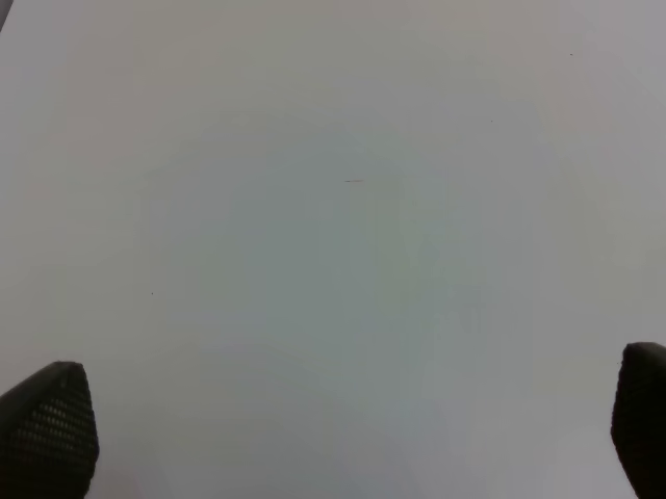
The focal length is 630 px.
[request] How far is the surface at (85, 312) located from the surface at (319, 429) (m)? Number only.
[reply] 0.161
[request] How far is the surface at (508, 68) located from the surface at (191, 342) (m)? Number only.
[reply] 0.338
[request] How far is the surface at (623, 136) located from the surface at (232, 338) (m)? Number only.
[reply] 0.330
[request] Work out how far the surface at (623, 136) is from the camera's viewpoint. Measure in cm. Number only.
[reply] 48.7
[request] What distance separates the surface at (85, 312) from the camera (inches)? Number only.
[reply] 15.4
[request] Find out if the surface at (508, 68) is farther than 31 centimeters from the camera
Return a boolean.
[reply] True
